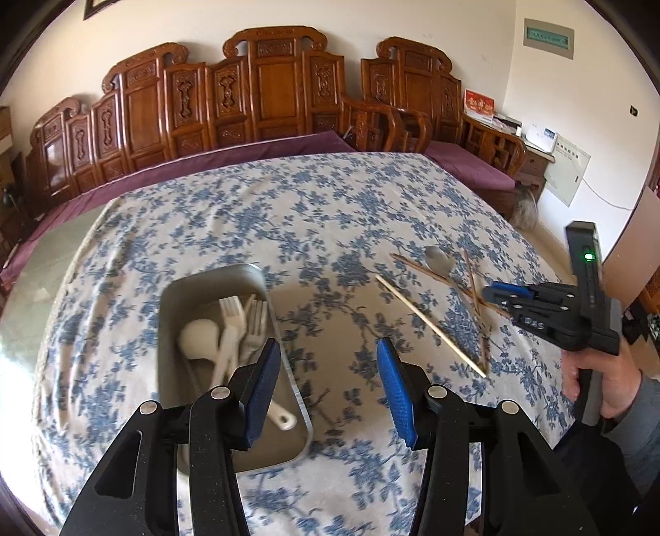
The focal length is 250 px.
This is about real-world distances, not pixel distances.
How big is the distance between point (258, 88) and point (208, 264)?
1111mm

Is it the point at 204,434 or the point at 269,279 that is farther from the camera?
the point at 269,279

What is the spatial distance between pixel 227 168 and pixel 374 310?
1.802 feet

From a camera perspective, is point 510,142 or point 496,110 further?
point 496,110

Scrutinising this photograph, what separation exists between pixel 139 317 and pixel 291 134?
3.834 feet

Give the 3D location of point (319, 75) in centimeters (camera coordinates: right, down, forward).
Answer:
(-5.1, -104.5, 97.8)

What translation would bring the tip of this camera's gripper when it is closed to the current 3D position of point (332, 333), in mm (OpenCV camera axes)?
(3, 25, 151)

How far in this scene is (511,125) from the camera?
120.9 cm

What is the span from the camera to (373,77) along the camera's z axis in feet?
3.42

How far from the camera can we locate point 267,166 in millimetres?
591

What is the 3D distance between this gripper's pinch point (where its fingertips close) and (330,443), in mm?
134

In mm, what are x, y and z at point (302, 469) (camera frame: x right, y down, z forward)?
(-24, 169, 180)

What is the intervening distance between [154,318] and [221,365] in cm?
13.7

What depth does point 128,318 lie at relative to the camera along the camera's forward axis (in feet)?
0.89

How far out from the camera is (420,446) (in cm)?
6.4

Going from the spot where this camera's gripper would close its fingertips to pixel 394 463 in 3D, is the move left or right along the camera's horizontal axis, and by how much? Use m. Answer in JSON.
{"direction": "right", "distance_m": 0.060}

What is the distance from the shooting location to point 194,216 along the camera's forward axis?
17.05 inches

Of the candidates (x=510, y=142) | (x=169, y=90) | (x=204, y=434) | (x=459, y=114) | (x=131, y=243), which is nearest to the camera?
(x=204, y=434)

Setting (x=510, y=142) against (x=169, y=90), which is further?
(x=510, y=142)

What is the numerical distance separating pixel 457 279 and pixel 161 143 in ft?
4.54

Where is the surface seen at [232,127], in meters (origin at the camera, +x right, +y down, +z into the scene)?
(-0.483, -0.759, 1.025)

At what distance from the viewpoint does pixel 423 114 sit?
73.3 cm

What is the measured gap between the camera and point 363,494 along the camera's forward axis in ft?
0.54

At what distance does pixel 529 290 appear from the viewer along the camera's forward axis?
0.756 ft

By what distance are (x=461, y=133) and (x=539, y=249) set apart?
3.072ft

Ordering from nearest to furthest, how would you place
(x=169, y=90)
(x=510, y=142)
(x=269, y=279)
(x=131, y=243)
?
(x=269, y=279) < (x=131, y=243) < (x=169, y=90) < (x=510, y=142)

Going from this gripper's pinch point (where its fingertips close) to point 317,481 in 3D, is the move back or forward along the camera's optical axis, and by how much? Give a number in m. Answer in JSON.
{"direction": "forward", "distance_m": 0.042}
